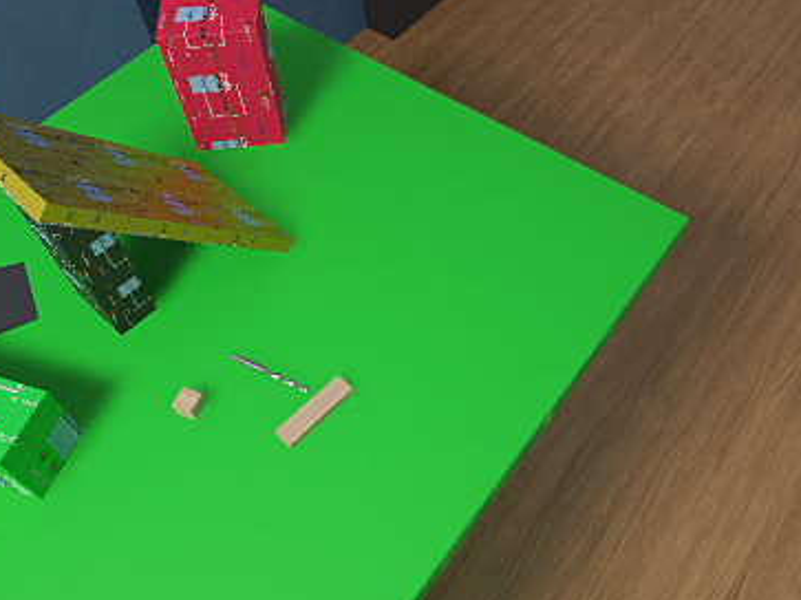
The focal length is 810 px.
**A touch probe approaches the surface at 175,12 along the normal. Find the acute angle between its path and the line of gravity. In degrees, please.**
about 0°

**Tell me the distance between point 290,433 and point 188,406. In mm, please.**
about 84 mm

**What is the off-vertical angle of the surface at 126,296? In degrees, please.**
about 0°

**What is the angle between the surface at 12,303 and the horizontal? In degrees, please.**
about 11°

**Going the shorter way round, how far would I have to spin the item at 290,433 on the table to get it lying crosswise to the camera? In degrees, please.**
about 45°

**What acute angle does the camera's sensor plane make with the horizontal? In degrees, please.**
about 34°

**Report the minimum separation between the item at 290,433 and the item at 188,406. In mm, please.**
about 67 mm

